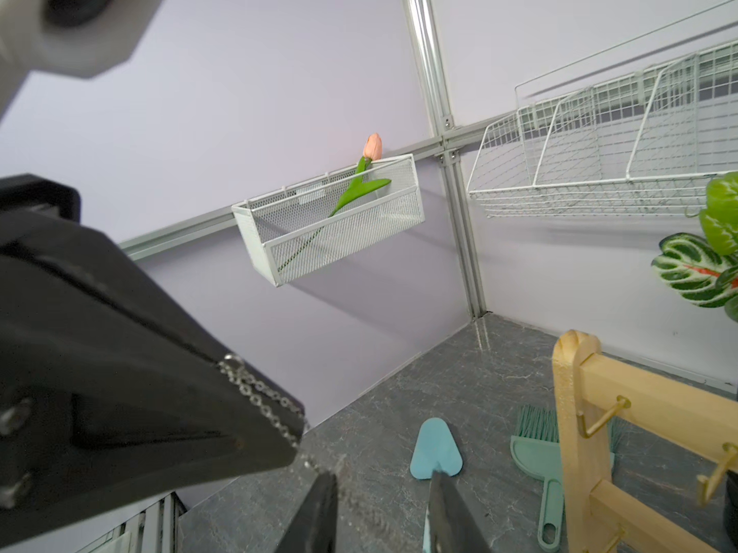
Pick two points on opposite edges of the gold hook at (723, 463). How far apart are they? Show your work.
Physical span ≈ 2.4 cm
Endpoints: (698, 495), (737, 446)
Span in the image = √((737 - 698)² + (495 - 446)²) = 63 px
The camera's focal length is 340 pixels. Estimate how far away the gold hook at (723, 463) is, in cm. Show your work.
Distance from the camera = focal length · physical span / span in the image = 340 · 2.4 / 63 = 13.0 cm
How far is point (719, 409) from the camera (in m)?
0.137
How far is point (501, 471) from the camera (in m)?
0.455
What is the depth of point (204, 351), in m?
0.084
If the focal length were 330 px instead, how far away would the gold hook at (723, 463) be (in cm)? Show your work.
Distance from the camera = focal length · physical span / span in the image = 330 · 2.4 / 63 = 12.6 cm
